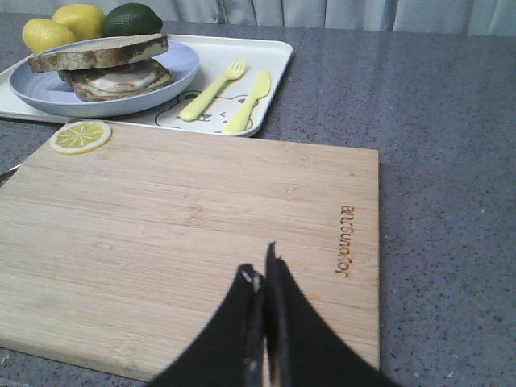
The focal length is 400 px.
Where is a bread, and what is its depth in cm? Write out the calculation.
Location: (121, 50)
Endpoints: (28, 61), (167, 46)
Size in the image = sqrt((167 - 28)^2 + (61 - 46)^2) = 140 px
Physical size: about 16.2 cm
Distance = focal length * physical size / size in the image = 400 * 16.2 / 140 = 46.3 cm
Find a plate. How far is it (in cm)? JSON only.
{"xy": [42, 90], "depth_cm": 49.1}
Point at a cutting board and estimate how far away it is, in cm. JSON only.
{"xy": [126, 235], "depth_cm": 30.3}
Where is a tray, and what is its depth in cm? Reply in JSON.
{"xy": [269, 56], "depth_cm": 58.4}
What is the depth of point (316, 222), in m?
0.305
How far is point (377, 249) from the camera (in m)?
0.284
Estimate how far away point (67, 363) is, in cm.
24.2
